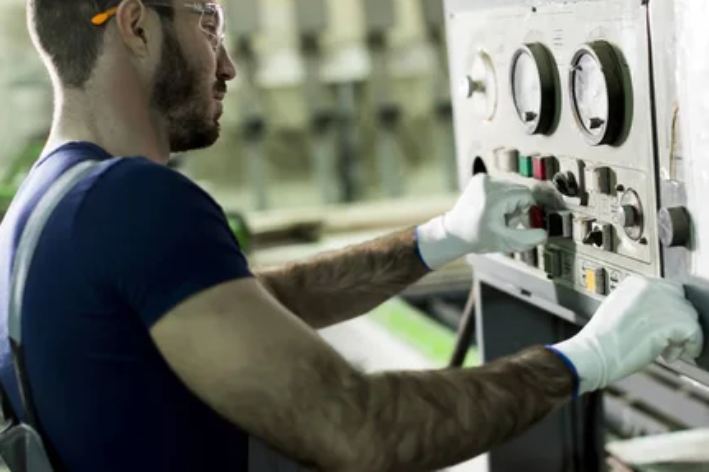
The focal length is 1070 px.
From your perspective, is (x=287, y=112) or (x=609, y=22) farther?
(x=287, y=112)

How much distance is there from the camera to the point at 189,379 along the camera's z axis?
3.46ft

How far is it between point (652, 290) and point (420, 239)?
23.3 inches

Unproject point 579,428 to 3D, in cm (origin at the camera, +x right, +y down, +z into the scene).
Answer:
(34, 29, 163)

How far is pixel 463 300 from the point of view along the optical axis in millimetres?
3327

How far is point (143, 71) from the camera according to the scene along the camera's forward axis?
128 cm

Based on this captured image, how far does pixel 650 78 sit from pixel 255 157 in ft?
12.6

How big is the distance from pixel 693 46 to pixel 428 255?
2.30ft

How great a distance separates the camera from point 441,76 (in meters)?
5.06

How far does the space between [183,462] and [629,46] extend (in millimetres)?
631

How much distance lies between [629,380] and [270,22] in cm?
311

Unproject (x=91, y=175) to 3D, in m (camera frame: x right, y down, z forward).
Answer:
(-0.27, -0.06, 1.11)

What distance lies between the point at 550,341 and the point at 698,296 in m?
0.63

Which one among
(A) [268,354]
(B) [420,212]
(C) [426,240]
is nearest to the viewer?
(A) [268,354]

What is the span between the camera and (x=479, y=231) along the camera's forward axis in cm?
140

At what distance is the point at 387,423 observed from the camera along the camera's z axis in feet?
3.49

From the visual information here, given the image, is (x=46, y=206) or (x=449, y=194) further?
(x=449, y=194)

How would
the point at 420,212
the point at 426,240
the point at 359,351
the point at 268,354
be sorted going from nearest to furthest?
the point at 268,354 < the point at 426,240 < the point at 359,351 < the point at 420,212

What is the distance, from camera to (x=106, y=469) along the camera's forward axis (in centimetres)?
115

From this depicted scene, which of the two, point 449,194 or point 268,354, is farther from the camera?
point 449,194

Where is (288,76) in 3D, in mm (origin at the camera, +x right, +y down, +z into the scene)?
(-290, -704, 4732)

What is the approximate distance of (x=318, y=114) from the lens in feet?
15.8

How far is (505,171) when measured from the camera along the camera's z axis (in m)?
1.40
